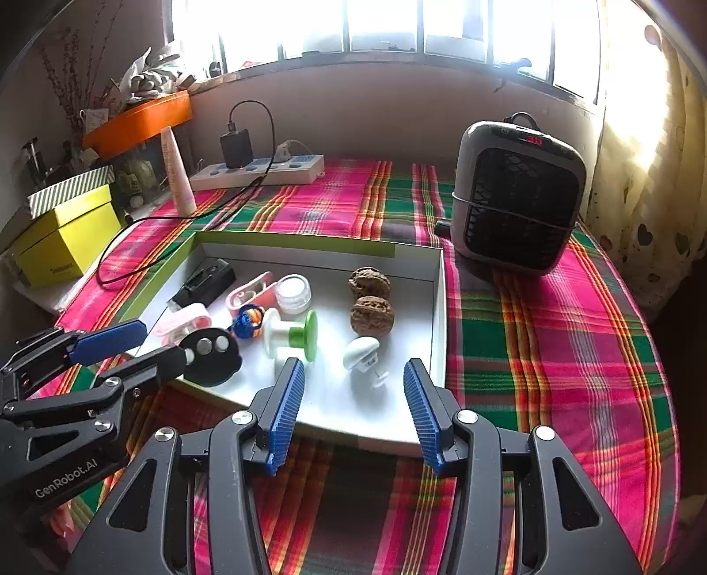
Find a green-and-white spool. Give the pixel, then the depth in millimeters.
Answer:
(291, 334), 163 millimeters

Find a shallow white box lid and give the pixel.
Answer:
(435, 283)

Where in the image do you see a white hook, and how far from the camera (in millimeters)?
(360, 352), 156 millimeters

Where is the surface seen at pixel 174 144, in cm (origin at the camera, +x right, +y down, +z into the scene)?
(-24.7, -21.2, 27.7)

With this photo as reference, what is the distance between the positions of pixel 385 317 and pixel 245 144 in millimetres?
415

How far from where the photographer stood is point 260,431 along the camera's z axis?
7.3 cm

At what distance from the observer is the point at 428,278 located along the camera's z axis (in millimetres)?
223

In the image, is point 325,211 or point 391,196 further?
point 391,196

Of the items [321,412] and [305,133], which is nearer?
[321,412]

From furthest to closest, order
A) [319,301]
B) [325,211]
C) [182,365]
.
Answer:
1. [325,211]
2. [319,301]
3. [182,365]

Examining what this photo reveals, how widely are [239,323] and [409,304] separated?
0.421 feet

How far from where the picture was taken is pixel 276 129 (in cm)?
48.1

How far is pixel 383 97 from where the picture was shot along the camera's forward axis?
40.8cm

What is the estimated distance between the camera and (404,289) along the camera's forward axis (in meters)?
0.219

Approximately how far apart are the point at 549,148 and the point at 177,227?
45.0 cm

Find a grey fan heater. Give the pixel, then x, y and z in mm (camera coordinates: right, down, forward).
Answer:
(517, 195), at (133, -81, 177)

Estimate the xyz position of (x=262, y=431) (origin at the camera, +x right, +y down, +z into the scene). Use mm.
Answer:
(-27, 41, 73)

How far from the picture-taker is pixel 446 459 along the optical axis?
2.54 inches

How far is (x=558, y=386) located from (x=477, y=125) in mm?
213

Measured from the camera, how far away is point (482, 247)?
22.1cm

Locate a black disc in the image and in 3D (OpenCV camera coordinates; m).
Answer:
(211, 354), at (-0.092, 0.038, 0.160)

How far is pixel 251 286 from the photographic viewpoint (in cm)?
20.9
